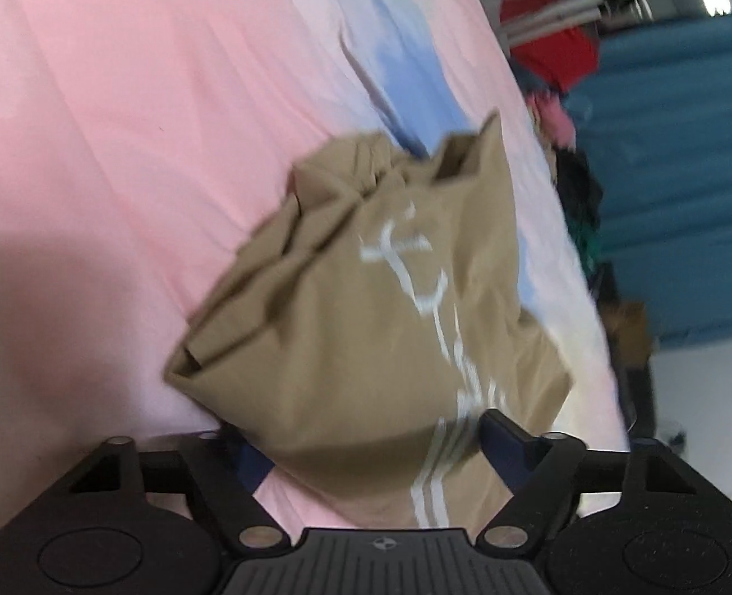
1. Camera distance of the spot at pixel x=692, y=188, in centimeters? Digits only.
132.1
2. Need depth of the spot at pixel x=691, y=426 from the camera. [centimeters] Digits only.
139.9
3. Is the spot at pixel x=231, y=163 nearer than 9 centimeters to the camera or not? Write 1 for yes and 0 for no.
0
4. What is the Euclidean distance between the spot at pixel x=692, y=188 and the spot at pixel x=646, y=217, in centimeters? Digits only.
26.4
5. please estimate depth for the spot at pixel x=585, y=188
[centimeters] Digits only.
130.8
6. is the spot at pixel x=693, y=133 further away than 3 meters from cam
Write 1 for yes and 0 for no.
0
